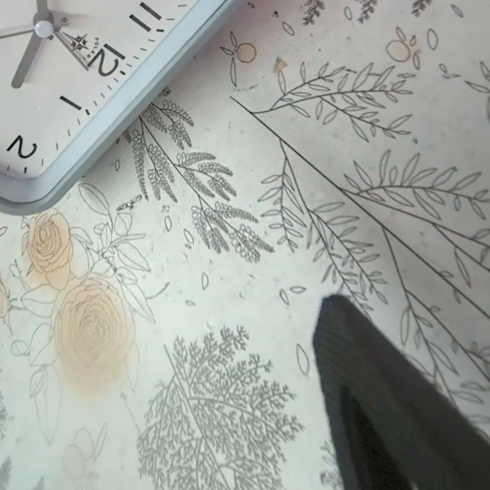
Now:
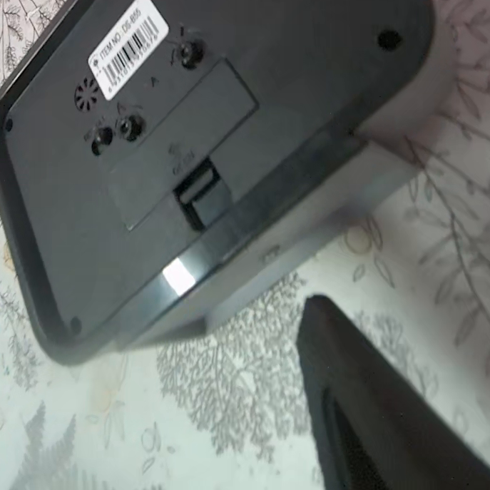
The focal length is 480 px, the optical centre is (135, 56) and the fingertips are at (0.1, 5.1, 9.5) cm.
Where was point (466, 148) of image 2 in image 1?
[454, 309]
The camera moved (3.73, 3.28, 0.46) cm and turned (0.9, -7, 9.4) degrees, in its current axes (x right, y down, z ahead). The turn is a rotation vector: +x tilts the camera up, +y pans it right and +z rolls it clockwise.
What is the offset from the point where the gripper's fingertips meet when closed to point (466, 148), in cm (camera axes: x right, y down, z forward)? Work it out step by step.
Same point in image 1: (454, 309)
Lens distortion: small, but non-square pixels can throw off triangulation
Depth by eye ≈ 12.6 cm
Right of the camera = (x - centre x) × depth / focal length = (466 - 135) × 12.6 / 480 = 8.7 cm
Down from the camera = (y - centre y) × depth / focal length = (148 - 56) × 12.6 / 480 = 2.4 cm
From the fingertips = (right, down, depth) - fingertips = (8.7, 2.4, 12.6) - (0.1, 5.1, 9.5) = (8.6, -2.7, 3.1) cm
Would the fingertips close on that exact spot? no
